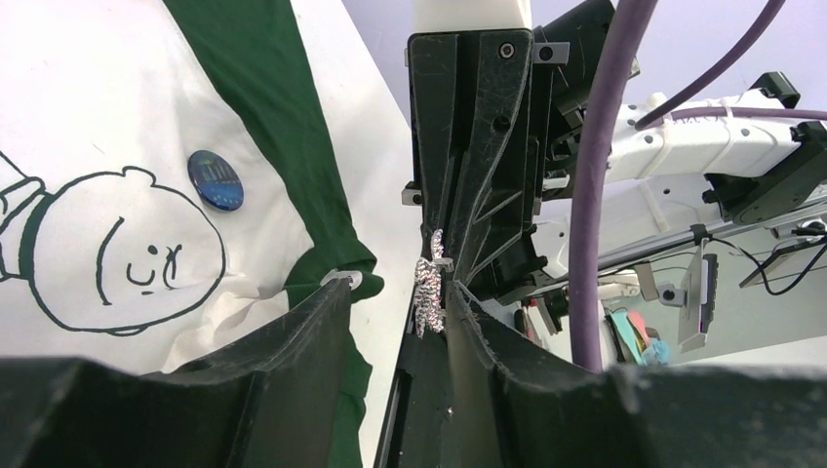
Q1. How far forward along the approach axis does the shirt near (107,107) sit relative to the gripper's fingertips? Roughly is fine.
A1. Around 12 cm to go.

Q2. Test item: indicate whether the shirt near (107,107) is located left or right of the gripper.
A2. Pretty sure it's left.

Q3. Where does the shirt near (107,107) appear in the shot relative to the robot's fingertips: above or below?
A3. In the shot, the shirt near (107,107) is above the robot's fingertips.

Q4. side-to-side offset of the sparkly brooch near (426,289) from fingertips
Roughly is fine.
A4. Best guess: 1 cm to the right.

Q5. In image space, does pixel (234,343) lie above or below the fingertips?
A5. In the image, pixel (234,343) is below the fingertips.

